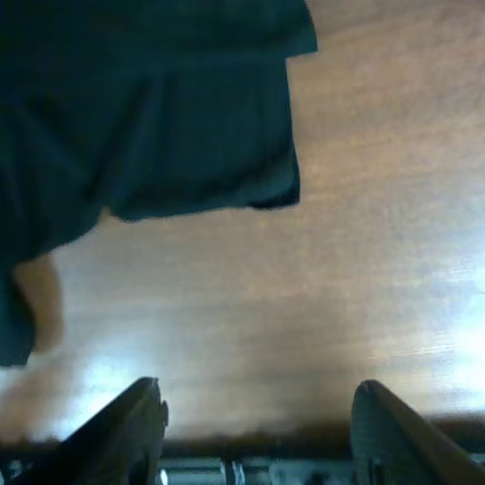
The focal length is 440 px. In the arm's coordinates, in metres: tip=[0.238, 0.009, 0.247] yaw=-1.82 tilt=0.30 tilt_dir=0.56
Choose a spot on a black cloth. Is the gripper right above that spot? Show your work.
Black cloth: pixel (31, 112)
Where the gripper would land: (330, 215)
Error right in the picture: about -0.249 m
Error up in the picture: about 0.079 m
Picture right, in the arm's axes = (cos(yaw), sin(yaw)) = (cos(-1.82), sin(-1.82)) = (-0.247, -0.969)
Picture up, in the arm's axes = (-sin(yaw), cos(yaw)) = (0.969, -0.247)
Move = error right * picture right + error up * picture up = -0.249 * (-0.247, -0.969) + 0.079 * (0.969, -0.247) = (0.138, 0.222) m
New position = tip + move = (0.238, 0.009) + (0.138, 0.222) = (0.376, 0.231) m
Length of the move = sqrt(0.138^2 + 0.222^2) = 0.261 m
Lined up (within 0.02 m)? 0.261 >= 0.02, so no
